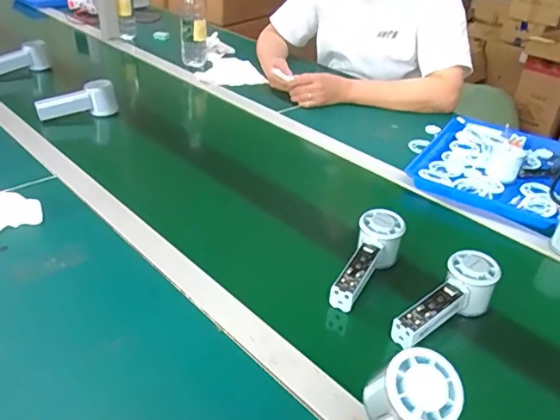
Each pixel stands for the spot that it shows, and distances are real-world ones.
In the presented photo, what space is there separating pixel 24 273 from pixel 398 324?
0.437m

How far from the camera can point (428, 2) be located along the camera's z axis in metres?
1.171

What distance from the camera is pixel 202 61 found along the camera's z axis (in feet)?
4.452

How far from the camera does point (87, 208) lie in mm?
726

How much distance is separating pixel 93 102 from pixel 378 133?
0.583 meters

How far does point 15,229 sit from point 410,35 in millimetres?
969

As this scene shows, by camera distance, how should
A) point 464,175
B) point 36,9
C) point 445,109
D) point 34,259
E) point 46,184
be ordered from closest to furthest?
point 34,259 < point 46,184 < point 464,175 < point 445,109 < point 36,9

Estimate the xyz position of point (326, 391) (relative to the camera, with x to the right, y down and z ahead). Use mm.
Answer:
(45, 173, 481)

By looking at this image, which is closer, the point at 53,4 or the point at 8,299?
the point at 8,299

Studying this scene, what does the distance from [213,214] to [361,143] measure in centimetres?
34.2

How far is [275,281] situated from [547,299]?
0.478 meters

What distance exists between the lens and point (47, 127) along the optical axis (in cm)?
101.6

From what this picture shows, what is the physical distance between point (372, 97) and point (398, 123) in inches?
3.96

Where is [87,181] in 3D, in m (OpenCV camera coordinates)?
(-0.307, -0.046, 0.804)

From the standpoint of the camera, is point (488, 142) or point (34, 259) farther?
point (488, 142)

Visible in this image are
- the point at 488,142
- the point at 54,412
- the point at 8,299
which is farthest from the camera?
the point at 488,142

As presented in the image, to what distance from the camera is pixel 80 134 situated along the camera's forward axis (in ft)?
3.434

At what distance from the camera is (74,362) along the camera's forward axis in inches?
19.36

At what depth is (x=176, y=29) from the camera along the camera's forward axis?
1.535 meters

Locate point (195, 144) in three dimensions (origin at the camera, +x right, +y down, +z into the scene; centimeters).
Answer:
(-26.3, -20.4, 155.9)

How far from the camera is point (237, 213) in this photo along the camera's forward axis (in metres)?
1.010

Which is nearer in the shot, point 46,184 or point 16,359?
point 16,359

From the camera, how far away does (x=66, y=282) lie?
22.87 inches
